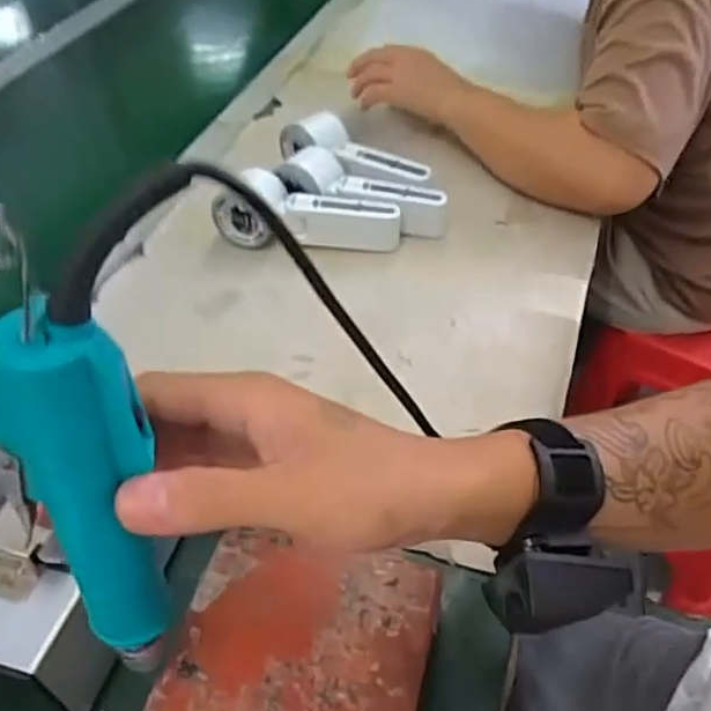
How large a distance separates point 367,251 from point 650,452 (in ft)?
1.259

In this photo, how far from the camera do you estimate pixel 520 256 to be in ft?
2.178

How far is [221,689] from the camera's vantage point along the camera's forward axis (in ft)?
1.139

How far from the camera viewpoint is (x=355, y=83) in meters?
0.811

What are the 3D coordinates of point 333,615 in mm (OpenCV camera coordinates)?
(-12, 140, 372)

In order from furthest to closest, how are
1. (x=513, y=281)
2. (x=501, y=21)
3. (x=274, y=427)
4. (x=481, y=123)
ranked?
1. (x=501, y=21)
2. (x=481, y=123)
3. (x=513, y=281)
4. (x=274, y=427)

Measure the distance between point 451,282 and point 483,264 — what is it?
0.044 m

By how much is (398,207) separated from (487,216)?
9.9 centimetres

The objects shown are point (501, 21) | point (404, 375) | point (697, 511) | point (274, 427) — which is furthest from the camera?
point (501, 21)

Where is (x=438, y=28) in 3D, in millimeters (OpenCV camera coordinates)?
(141, -548, 1209)

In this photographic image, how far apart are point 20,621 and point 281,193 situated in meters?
0.436

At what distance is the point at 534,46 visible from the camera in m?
1.283

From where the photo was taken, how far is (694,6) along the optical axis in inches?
25.62

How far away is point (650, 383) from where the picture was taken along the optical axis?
0.993 metres

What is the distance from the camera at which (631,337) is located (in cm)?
98.4

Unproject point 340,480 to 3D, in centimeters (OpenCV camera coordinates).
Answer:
(-0.6, 4.7, 26.4)

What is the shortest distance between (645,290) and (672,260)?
5.4 centimetres

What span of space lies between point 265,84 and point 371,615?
30.56 inches

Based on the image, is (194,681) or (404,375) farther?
(404,375)

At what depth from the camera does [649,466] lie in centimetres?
33.5

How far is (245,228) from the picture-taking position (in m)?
0.660

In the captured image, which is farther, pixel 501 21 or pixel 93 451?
pixel 501 21

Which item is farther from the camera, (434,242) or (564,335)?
(434,242)
